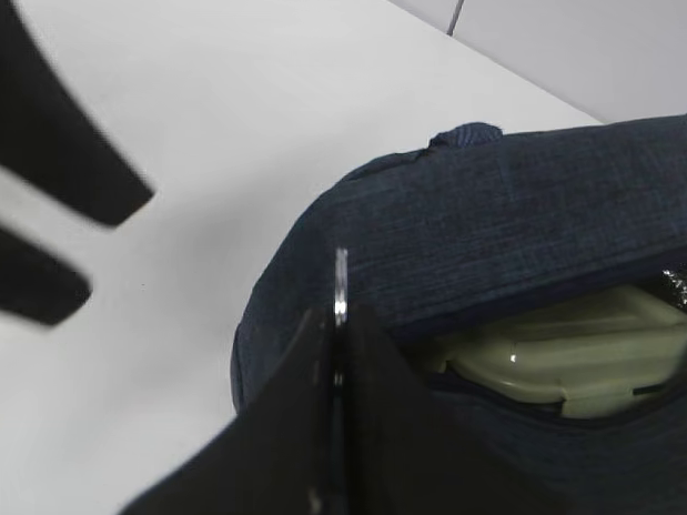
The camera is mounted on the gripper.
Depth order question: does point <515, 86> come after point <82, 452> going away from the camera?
Yes
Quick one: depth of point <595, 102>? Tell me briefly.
The camera is 54.3 cm from point <595, 102>.
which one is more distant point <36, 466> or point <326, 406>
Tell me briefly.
Probably point <36, 466>.
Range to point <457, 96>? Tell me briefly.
Close to 51.0 cm.
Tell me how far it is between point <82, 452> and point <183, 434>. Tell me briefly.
Just about 5.1 cm.
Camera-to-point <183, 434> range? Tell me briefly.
Depth: 30.2 cm.
